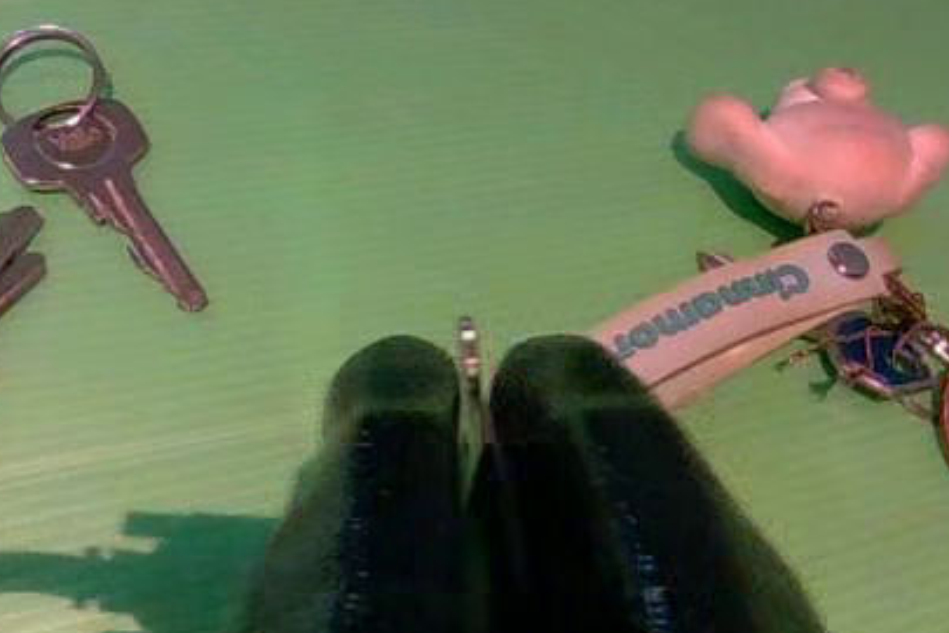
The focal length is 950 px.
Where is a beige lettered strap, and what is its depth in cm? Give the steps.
Location: (683, 341)
Edge pixels: (726, 265), (773, 349)
Span in the image = sqrt((773 - 726)^2 + (349 - 265)^2) = 96 px
Physical span: about 1.6 cm
Depth = focal length * physical span / span in the image = 950 * 1.6 / 96 = 15.8 cm
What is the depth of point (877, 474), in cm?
16.9
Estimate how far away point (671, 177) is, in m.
0.199
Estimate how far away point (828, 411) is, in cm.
17.4
